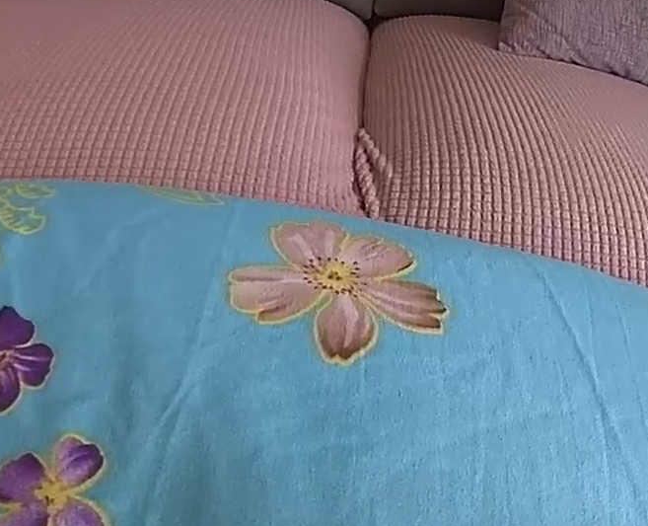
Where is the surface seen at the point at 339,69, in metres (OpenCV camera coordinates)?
(0.017, -0.189, 0.568)

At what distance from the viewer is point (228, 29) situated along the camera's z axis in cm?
52.7

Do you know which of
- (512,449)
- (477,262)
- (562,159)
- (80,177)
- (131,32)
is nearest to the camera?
(512,449)

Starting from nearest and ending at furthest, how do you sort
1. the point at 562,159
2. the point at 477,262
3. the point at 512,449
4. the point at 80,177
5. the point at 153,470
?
the point at 153,470, the point at 512,449, the point at 477,262, the point at 80,177, the point at 562,159

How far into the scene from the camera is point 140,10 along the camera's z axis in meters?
0.542

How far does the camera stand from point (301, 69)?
496mm

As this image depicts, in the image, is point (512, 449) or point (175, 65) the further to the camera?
point (175, 65)

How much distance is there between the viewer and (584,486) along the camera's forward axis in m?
0.193

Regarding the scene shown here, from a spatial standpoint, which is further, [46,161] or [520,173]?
[520,173]

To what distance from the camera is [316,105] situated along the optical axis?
1.491 ft

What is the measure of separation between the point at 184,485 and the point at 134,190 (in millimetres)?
163

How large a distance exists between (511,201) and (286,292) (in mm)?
195

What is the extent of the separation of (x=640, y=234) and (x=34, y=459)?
1.217ft

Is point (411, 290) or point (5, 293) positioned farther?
point (411, 290)

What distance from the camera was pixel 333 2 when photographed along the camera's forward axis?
2.570 feet

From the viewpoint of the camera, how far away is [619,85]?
58.4 centimetres

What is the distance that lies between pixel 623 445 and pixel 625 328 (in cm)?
7.3

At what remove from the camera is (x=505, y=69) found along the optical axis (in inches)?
21.89

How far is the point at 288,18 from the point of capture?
0.610 m

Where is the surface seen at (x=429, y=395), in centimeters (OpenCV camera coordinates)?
(3.9, 4.7, 21.3)

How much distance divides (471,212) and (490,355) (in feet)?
0.502

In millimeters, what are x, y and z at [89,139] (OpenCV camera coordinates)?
(-144, -83, 358)

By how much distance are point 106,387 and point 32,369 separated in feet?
0.096
